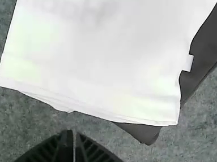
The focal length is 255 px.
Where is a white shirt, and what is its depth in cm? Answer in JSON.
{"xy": [114, 35], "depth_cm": 19.9}
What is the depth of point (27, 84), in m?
0.20
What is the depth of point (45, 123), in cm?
26.6
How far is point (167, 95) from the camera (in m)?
0.20
